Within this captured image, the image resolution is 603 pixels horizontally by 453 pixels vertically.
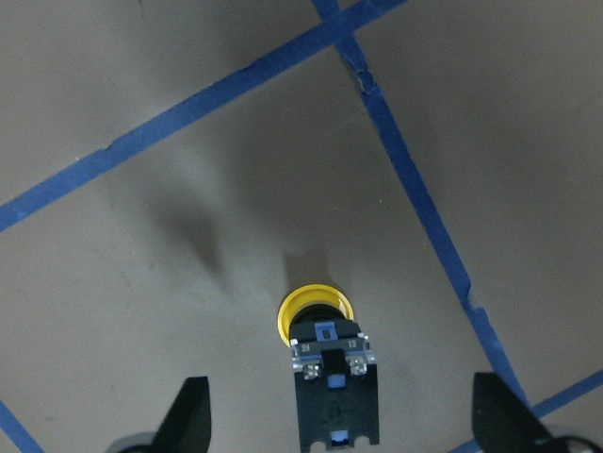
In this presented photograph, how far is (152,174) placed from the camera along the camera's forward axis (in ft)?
0.665

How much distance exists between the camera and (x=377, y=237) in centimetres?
22.0

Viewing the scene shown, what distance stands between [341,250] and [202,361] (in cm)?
9.3

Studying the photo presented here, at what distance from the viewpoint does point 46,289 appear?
21.1 centimetres

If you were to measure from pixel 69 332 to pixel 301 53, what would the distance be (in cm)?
17.6

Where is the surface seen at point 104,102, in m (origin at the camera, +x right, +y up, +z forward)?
(-0.090, 0.055, 0.194)

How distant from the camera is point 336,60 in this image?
7.84 inches

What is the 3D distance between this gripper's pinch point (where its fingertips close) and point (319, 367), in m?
0.009

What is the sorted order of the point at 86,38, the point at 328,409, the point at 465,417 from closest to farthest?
1. the point at 328,409
2. the point at 86,38
3. the point at 465,417

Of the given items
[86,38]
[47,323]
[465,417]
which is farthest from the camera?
[465,417]

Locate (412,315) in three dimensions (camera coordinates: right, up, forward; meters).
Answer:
(0.057, -0.048, 0.233)

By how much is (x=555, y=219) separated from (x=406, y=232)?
0.263 ft

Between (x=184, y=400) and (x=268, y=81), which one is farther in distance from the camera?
(x=268, y=81)

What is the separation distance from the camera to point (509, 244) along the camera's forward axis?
228 mm

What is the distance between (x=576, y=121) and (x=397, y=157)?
0.304 ft

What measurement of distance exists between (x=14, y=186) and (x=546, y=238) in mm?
263

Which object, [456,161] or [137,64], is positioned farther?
[456,161]

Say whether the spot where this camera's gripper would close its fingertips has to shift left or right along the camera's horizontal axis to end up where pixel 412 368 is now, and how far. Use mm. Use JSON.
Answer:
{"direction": "right", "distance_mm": 47}

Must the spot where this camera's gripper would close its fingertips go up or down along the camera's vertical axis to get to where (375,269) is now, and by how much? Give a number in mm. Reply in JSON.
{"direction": "up", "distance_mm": 36}

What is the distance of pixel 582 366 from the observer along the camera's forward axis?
251 millimetres

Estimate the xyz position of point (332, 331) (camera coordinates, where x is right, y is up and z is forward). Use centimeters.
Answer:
(1.1, -4.4, 18.0)

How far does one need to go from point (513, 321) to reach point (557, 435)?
86mm

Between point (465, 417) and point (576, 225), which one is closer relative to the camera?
point (576, 225)

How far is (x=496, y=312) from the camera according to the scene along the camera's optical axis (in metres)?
0.237

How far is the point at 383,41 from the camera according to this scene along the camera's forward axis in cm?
19.9

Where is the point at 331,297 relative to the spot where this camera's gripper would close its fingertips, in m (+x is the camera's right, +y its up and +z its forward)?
(0.001, 0.022, 0.061)

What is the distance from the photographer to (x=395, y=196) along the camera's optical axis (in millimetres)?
216
